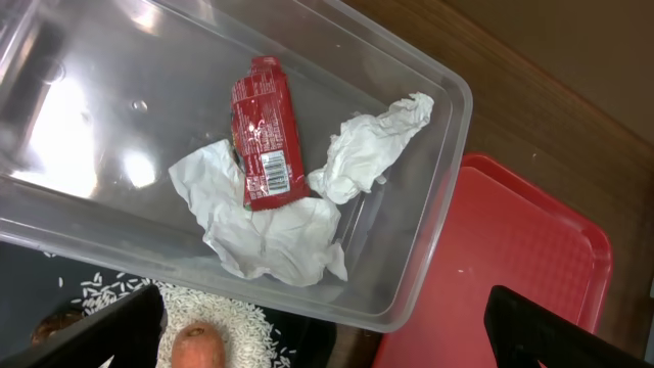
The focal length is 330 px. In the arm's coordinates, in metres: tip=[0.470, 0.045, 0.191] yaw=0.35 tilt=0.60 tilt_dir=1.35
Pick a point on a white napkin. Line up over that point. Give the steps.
White napkin: pixel (273, 241)
Spot straight below the gripper: (251, 237)
Offset right in the image: about 0.018 m
Offset up in the image: about -0.006 m
Image right, in the arm's axes = (cos(yaw), sin(yaw)) = (cos(0.35), sin(0.35)) = (0.939, 0.343)
Image up, in the arm's axes = (-sin(yaw), cos(yaw)) = (-0.343, 0.939)
Move = offset right * image right + offset up * image up = 0.018 * (0.939, 0.343) + (-0.006) * (-0.343, 0.939) = (0.019, 0.001) m
New position = tip + move = (0.470, 0.045) + (0.019, 0.001) = (0.489, 0.046) m
Length of the move = sqrt(0.019^2 + 0.001^2) = 0.019 m
Already lined up (within 0.02 m)? 0.019 < 0.02, so yes
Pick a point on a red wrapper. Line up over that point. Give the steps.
Red wrapper: pixel (264, 127)
Spot straight below the gripper: (251, 237)
Offset right in the image: about 0.008 m
Offset up in the image: about 0.082 m
Image right, in the arm's axes = (cos(yaw), sin(yaw)) = (cos(0.35), sin(0.35)) = (0.939, 0.343)
Image up, in the arm's axes = (-sin(yaw), cos(yaw)) = (-0.343, 0.939)
Move = offset right * image right + offset up * image up = 0.008 * (0.939, 0.343) + 0.082 * (-0.343, 0.939) = (-0.021, 0.080) m
New position = tip + move = (0.470, 0.045) + (-0.021, 0.080) = (0.449, 0.125) m
Length of the move = sqrt((-0.021)^2 + 0.080^2) = 0.083 m
Already lined up (within 0.02 m)? 0.083 >= 0.02, so no
